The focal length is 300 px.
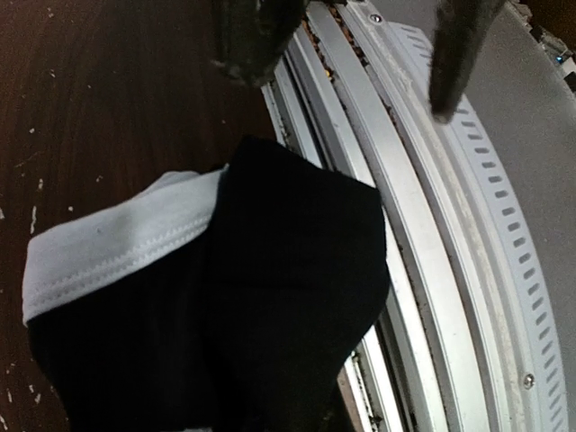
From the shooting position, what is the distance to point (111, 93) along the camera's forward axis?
0.419 feet

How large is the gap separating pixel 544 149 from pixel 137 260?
324 mm

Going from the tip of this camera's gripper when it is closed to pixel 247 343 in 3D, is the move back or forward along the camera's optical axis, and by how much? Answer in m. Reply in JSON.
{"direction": "back", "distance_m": 0.024}

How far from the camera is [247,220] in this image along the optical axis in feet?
0.28

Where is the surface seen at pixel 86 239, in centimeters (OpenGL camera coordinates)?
(-5.0, -0.4, -6.0)

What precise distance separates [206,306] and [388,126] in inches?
5.57

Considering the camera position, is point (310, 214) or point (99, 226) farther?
point (310, 214)

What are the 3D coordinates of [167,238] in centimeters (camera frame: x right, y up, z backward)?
(-3.5, -0.4, -7.7)

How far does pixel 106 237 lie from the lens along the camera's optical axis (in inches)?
2.53

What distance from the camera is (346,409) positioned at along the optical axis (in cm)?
11.0

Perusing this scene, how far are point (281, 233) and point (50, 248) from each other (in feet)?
0.20

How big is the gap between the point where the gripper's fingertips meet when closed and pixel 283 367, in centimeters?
3.3

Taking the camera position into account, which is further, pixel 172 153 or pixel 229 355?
pixel 172 153

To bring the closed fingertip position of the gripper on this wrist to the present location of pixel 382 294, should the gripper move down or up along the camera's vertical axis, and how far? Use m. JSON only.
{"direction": "up", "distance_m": 0.032}

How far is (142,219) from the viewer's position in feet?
0.24

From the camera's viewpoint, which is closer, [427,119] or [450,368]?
[450,368]

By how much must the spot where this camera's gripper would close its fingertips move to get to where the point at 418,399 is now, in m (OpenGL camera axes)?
(0.058, -0.032, -0.028)

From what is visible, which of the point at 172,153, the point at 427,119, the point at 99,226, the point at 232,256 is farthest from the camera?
the point at 427,119

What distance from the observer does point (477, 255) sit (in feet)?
0.49

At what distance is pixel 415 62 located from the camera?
194mm

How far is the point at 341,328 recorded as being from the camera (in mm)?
75

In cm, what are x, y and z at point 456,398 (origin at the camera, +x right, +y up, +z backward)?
(8.2, -8.9, -12.3)

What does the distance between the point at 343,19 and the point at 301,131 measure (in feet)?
0.41

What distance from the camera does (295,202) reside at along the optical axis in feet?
0.29

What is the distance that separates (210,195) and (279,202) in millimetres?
22

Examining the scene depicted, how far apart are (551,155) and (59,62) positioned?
403 millimetres

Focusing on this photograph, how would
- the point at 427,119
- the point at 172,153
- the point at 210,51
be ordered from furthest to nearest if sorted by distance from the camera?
the point at 427,119 → the point at 210,51 → the point at 172,153
